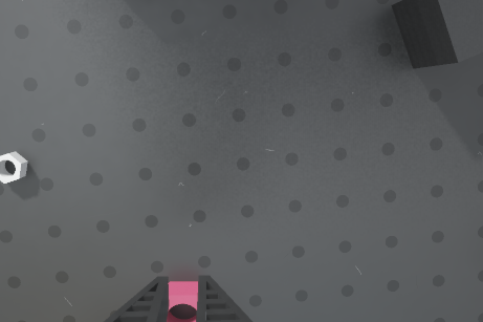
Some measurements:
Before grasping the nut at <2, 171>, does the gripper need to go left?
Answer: yes
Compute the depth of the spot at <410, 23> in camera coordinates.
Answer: 17 cm
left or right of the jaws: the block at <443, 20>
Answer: right
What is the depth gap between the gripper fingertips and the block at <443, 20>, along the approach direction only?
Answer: 2 cm
